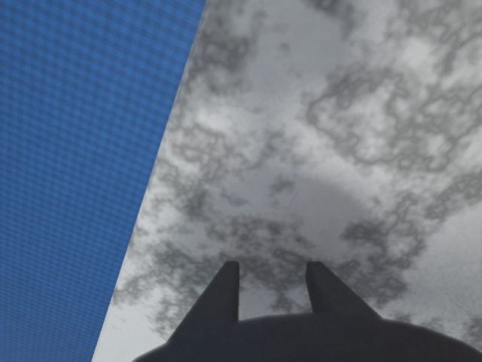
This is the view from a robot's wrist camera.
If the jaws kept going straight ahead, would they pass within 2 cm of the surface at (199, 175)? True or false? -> False
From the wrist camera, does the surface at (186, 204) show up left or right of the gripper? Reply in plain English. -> Should be left.
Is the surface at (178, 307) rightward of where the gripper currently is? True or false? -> False
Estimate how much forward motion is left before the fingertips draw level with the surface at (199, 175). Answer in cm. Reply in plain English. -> 0.5 cm along the approach axis.
